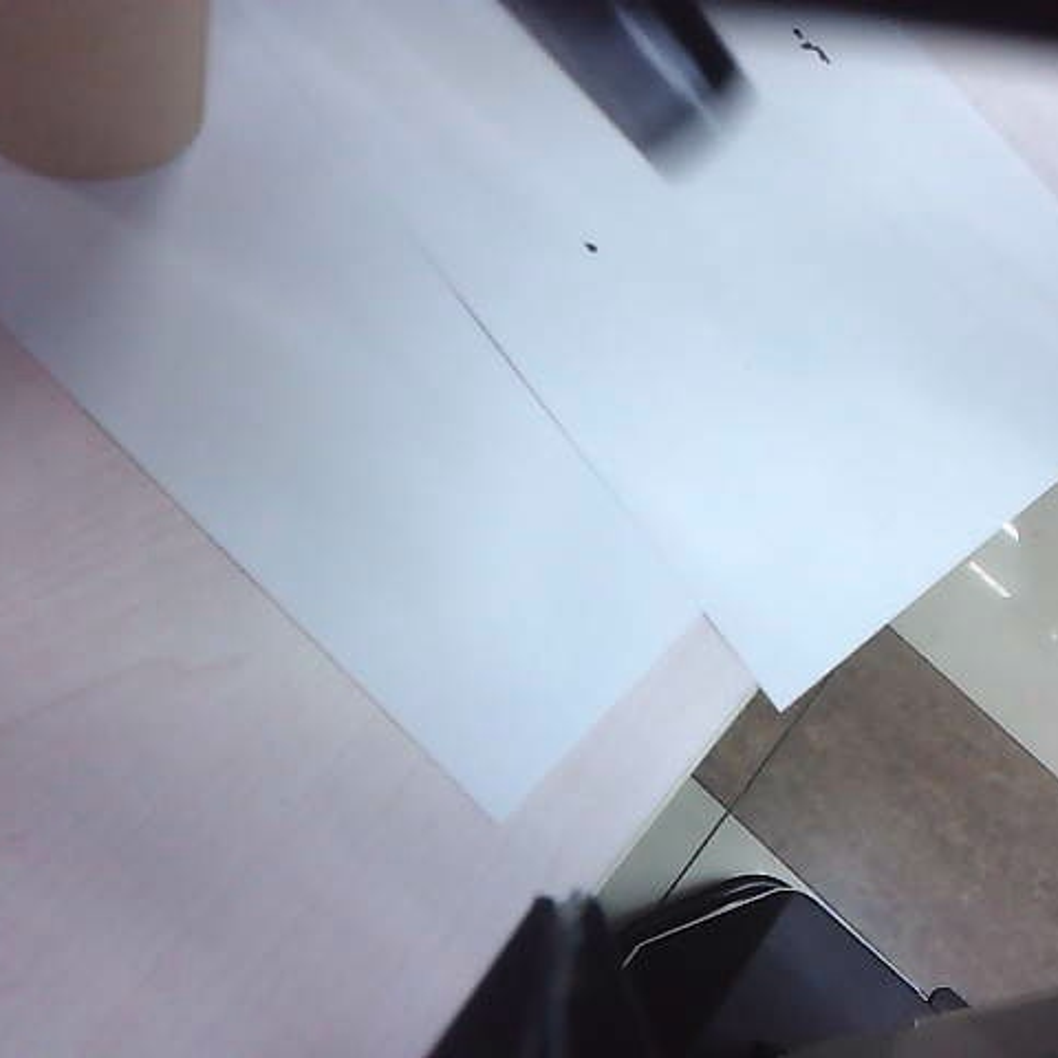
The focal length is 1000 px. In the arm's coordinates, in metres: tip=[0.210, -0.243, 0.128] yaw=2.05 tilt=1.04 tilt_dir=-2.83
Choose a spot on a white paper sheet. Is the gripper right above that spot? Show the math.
White paper sheet: at (236, 307)
Going straight down, the gripper lands at: (447, 1008)
Gap right in the image: about -0.067 m
Gap up in the image: about 0.141 m
Image right, in the arm's axes = (cos(yaw), sin(yaw)) = (cos(2.05), sin(2.05)) = (-0.461, 0.887)
Image up, in the arm's axes = (-sin(yaw), cos(yaw)) = (-0.887, -0.461)
Move = gap right * image right + gap up * image up = -0.067 * (-0.461, 0.887) + 0.141 * (-0.887, -0.461) = (-0.094, -0.124) m
Goal = tip + move = (0.210, -0.243) + (-0.094, -0.124) = (0.116, -0.367) m
Distance to move = sqrt((-0.094)^2 + (-0.124)^2) = 0.156 m
Lined up (within 0.02 m)? 0.156 >= 0.02, so no
